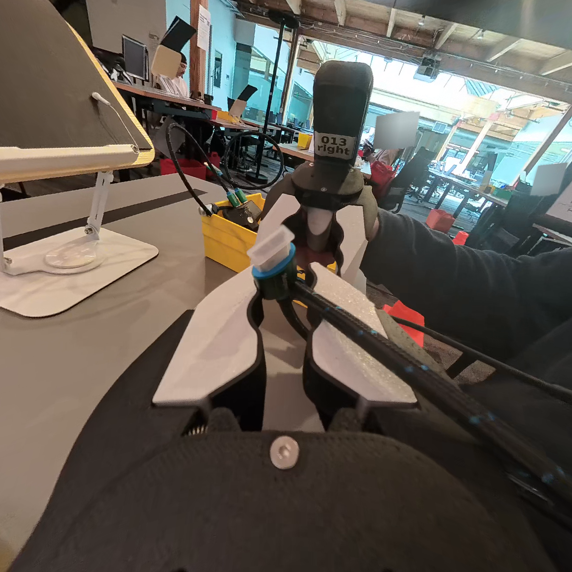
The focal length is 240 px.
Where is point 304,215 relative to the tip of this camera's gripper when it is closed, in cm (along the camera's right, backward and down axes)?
(2.0, -11.0, -6.4)

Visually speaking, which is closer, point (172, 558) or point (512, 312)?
point (172, 558)

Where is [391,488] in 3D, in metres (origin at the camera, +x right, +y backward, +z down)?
(0.019, -0.044, 0.037)

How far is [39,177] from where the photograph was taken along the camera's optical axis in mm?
273

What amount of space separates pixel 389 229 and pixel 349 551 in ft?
1.07

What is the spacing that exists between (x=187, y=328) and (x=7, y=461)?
250mm

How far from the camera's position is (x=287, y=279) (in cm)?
10.2

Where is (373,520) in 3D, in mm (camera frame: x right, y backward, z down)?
(15, -41, 39)

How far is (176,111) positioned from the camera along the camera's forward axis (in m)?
2.25

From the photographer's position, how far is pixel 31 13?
0.32 metres

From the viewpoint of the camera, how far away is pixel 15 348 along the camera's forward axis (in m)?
0.26

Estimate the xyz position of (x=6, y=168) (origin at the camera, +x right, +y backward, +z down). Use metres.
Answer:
(-0.277, -0.238, -0.116)

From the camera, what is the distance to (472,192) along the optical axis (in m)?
3.86

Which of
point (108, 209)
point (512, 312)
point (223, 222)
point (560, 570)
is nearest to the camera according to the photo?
point (560, 570)

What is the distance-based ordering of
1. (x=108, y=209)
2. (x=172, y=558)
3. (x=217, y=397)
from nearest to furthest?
(x=172, y=558) < (x=217, y=397) < (x=108, y=209)

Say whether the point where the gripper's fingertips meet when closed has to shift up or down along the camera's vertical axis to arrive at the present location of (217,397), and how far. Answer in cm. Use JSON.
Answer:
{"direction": "down", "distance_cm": 4.0}

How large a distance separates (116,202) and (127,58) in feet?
10.31

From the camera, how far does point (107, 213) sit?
1.806ft

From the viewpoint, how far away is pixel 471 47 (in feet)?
15.45

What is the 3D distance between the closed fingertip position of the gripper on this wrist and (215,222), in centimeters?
33.4

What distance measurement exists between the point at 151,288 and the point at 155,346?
357 mm

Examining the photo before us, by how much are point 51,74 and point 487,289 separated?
64.5 cm

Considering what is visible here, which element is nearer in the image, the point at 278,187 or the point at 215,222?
the point at 278,187

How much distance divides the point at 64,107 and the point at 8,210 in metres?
0.31

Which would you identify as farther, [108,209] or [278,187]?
[108,209]

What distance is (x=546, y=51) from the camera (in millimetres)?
4078

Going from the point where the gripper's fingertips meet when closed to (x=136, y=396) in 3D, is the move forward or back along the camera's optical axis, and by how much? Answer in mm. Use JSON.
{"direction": "back", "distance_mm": 80}
